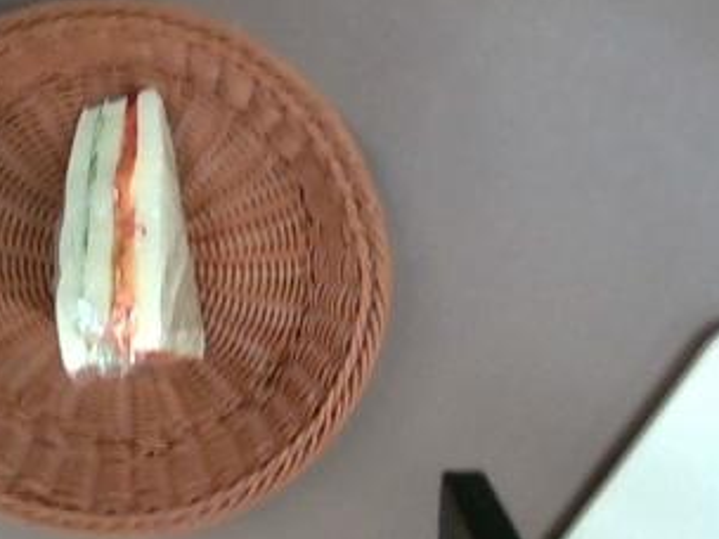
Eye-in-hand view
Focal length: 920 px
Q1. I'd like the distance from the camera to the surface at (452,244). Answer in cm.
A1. 54.7 centimetres.

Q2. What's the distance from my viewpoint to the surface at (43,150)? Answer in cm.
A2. 49.4 centimetres.

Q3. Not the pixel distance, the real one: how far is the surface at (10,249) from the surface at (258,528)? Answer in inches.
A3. 9.1 inches.

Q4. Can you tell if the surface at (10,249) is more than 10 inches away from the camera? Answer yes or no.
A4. Yes.

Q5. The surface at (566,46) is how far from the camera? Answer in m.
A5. 0.522 metres.

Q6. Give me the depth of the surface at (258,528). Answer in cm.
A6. 58.3 centimetres.

